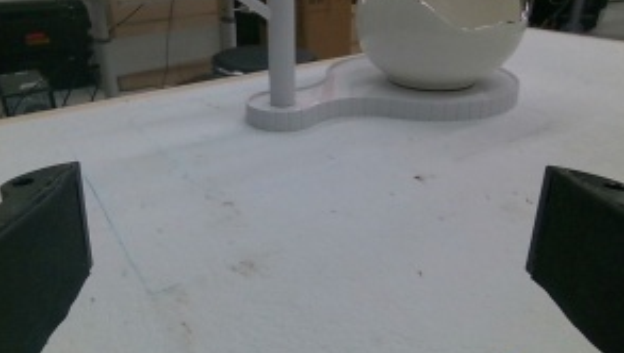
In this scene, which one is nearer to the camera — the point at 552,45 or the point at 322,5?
the point at 552,45

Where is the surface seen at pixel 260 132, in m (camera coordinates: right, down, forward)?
(-0.039, -0.033, 0.343)

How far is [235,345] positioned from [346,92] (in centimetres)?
26.0

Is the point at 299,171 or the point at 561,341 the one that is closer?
the point at 561,341

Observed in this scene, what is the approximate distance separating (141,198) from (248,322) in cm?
11.4

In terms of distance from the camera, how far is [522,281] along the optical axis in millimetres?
204

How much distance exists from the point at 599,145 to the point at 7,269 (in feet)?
1.188

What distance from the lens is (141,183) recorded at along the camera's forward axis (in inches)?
10.58

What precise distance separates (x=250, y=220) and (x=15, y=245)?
0.176 meters

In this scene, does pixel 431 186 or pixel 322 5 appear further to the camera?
pixel 322 5

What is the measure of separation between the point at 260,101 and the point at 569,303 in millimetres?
298

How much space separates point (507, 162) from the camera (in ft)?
1.003

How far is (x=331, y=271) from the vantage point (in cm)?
20.5

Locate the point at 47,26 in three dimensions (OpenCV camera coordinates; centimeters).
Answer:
(-127.6, -72.5, 207.4)

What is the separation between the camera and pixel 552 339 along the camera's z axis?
0.177m

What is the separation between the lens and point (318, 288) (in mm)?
196

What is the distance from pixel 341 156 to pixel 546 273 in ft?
0.707

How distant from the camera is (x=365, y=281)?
201 millimetres

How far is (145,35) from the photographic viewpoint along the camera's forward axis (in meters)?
1.780

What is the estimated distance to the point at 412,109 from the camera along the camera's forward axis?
1.206 ft

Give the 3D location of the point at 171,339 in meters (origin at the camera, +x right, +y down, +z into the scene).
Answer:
(-0.052, 0.060, 0.167)

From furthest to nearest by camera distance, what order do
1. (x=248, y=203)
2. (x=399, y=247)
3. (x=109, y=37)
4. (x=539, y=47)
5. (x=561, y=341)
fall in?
(x=109, y=37)
(x=539, y=47)
(x=248, y=203)
(x=399, y=247)
(x=561, y=341)

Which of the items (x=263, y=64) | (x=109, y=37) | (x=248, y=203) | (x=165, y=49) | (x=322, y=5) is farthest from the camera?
(x=322, y=5)
